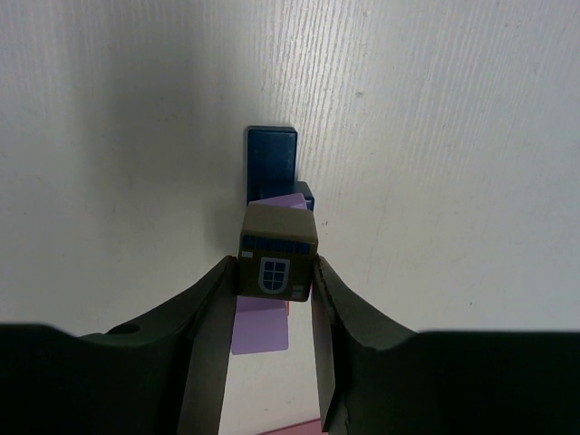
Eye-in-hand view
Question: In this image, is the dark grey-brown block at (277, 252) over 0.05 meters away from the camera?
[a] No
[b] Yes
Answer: [b] Yes

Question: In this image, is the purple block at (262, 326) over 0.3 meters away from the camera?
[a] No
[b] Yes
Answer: [a] No

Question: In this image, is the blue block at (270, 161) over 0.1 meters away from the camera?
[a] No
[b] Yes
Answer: [b] Yes

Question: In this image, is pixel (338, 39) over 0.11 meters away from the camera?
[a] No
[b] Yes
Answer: [b] Yes

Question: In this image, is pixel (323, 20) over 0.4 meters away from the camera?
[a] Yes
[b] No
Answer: [b] No

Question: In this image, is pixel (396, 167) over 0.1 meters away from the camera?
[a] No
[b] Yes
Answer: [b] Yes

